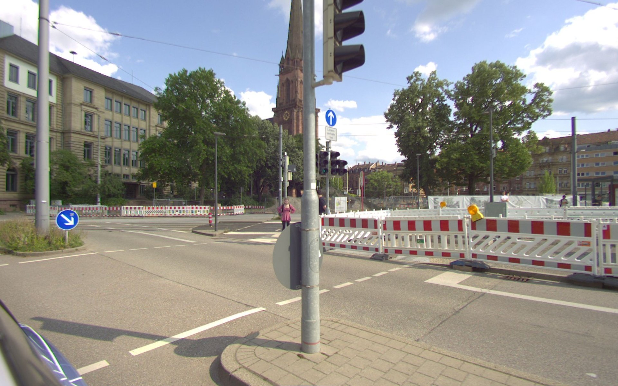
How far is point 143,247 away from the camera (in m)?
11.0

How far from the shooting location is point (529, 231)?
6310 millimetres

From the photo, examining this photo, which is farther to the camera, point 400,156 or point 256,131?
point 256,131

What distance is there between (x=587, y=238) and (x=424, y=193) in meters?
50.5

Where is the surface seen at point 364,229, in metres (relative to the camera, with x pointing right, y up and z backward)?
(1.68, -1.00, -8.90)

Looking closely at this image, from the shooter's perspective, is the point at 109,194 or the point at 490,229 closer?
the point at 490,229

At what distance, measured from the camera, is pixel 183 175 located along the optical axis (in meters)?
44.7

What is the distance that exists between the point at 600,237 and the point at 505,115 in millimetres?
51125

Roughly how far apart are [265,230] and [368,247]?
8.31 metres

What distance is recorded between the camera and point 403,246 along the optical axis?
1163 centimetres

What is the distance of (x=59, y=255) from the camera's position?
8966 millimetres

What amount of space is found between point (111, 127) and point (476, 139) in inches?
2211

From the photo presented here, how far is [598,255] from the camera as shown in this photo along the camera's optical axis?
939cm

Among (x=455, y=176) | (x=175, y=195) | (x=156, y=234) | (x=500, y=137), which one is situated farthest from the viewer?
(x=175, y=195)

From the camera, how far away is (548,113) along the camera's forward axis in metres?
42.8

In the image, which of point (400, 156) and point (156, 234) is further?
point (400, 156)

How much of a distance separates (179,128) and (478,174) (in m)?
43.2

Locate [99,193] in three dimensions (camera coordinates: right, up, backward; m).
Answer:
(-24.55, -0.20, -38.48)

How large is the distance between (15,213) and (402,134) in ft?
171

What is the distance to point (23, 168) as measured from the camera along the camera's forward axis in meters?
40.6

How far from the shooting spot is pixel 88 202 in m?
39.6

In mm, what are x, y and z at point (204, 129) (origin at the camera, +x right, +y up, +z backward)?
(-13364, 8107, -42860)

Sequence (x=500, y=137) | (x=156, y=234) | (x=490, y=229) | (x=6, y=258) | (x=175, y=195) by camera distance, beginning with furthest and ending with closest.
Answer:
(x=175, y=195) > (x=500, y=137) > (x=156, y=234) > (x=6, y=258) > (x=490, y=229)
